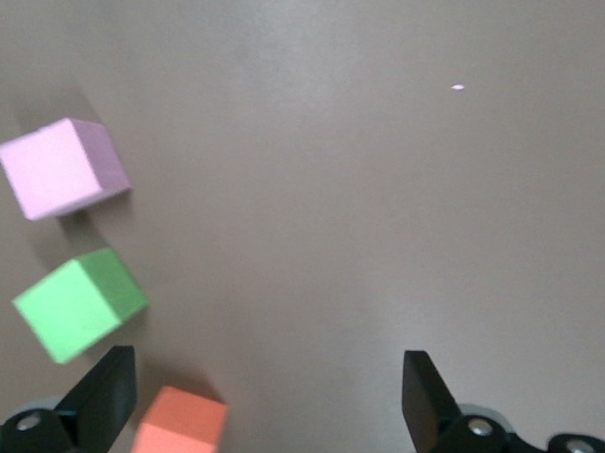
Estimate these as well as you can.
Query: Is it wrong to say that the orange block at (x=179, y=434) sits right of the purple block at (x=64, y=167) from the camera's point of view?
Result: no
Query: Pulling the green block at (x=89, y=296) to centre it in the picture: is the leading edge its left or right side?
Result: right
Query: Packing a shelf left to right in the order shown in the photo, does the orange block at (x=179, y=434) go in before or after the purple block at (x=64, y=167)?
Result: after
